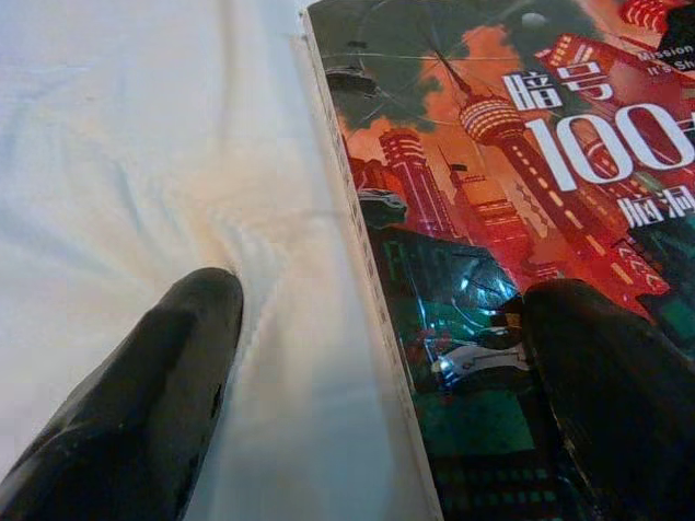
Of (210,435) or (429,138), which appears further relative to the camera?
(429,138)

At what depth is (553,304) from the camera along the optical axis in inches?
3.27

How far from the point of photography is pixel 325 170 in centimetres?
11.9

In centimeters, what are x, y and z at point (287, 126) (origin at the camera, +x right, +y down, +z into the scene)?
(-1.7, -3.9, 12.7)

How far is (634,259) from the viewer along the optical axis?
10.5 cm

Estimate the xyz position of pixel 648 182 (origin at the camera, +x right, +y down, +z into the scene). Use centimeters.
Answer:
(8.1, -2.1, 11.5)

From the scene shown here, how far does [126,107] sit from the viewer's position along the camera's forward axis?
13.0 centimetres

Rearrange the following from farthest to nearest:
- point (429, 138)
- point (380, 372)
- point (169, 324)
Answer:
point (429, 138) > point (380, 372) > point (169, 324)

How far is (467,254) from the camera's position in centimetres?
10.4

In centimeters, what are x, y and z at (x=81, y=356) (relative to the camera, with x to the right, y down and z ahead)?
(-5.7, 2.1, 9.4)

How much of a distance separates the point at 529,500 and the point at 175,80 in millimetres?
145

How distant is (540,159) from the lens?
11.8 cm

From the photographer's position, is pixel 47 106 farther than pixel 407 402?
Yes

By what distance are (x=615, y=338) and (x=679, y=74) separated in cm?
11.4

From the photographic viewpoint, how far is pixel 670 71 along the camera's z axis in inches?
5.24

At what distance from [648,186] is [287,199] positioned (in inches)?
3.79

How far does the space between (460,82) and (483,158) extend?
28 mm

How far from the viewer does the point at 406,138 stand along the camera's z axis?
11.9cm

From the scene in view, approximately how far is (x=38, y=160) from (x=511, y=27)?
148 mm

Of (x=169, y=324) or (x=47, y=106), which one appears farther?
(x=47, y=106)

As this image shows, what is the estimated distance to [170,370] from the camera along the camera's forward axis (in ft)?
0.21

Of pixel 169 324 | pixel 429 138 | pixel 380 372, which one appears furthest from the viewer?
pixel 429 138

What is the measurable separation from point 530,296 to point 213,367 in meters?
0.07
